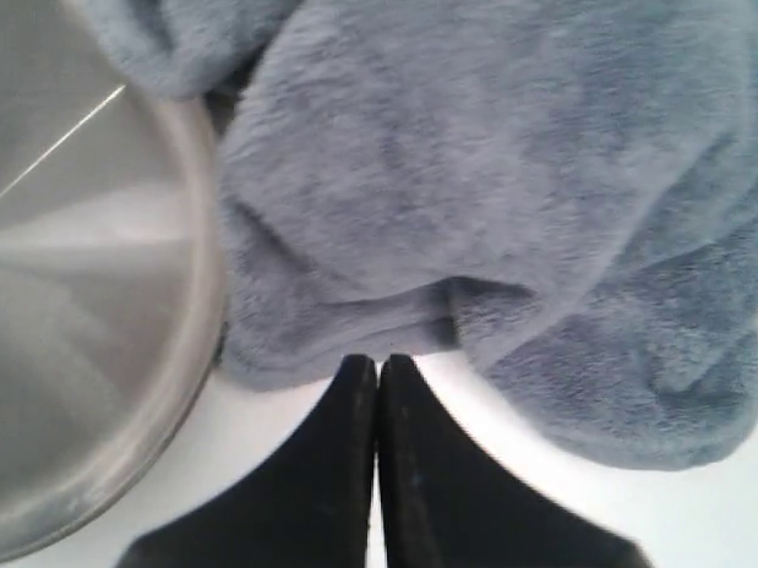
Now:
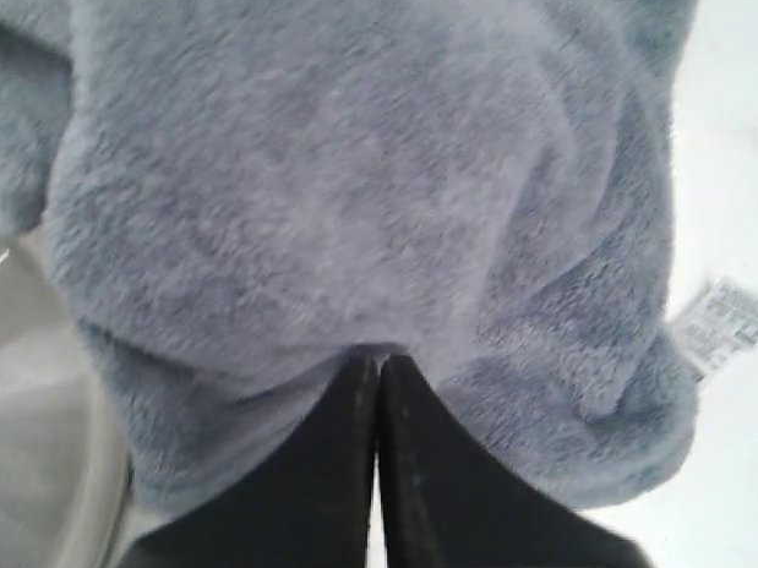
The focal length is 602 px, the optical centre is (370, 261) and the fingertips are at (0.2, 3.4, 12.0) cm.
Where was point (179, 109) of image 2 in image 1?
[421, 18]
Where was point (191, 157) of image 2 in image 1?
[415, 69]
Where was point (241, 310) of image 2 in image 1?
[397, 225]
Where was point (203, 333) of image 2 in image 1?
[350, 238]
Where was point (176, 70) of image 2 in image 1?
out of view
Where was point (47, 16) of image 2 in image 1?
out of view
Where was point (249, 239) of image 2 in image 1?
[436, 161]
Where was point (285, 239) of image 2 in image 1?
[469, 168]
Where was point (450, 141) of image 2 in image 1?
[649, 104]
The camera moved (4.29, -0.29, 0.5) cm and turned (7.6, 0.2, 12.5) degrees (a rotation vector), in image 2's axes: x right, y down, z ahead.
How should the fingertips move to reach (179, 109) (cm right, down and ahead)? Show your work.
Match in image 1: (421, 18)
Lens distortion: small
Corrected for the turn = (421, 18) rotated by (-7.6, -0.2, -12.5) degrees = (374, 101)
Disparity in x = 374 − 179 = 195 px
Pixels from centre = 374 − 370 = 4 px
Depth = (focal length × move right − pixels from centre × move ahead) ÷ disparity = (602 × 4.29 − 4 × 0.5) ÷ 195 = (2582.58 − 2) ÷ 195 = 2580.58 ÷ 195 = 13.2 cm
Right of the camera = (x − centre x) × depth ÷ focal length = (179 − 370) × 13.2 ÷ 602 = -4.2 cm
Down from the camera = (y − centre y) × depth ÷ focal length = (109 − 261) × 13.2 ÷ 602 = -3.3 cm
From the fingertips = (right, down, depth) − fingertips = (-4.2, -3.3, 13.2) − (0.2, 3.4, 12.0) = (-4.4, -6.7, 1.2) cm
Between the fingers? no
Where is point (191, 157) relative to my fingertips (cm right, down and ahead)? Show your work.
Match in image 1: (415, 69)
Lens distortion: small
Corrected for the turn = (415, 69) rotated by (-7.6, -0.2, -12.5) degrees = (379, 149)
Disparity in x = 379 − 191 = 188 px
Pixels from centre = 379 − 370 = 9 px
Depth = (focal length × move right − pixels from centre × move ahead) ÷ disparity = (602 × 4.29 − 9 × 0.5) ÷ 188 = (2582.58 − 4.5) ÷ 188 = 2578.08 ÷ 188 = 13.7 cm
Right of the camera = (x − centre x) × depth ÷ focal length = (191 − 370) × 13.7 ÷ 602 = -4.1 cm
Down from the camera = (y − centre y) × depth ÷ focal length = (157 − 261) × 13.7 ÷ 602 = -2.4 cm
From the fingertips = (right, down, depth) − fingertips = (-4.1, -2.4, 13.7) − (0.2, 3.4, 12.0) = (-4.3, -5.8, 1.7) cm
Between the fingers? no
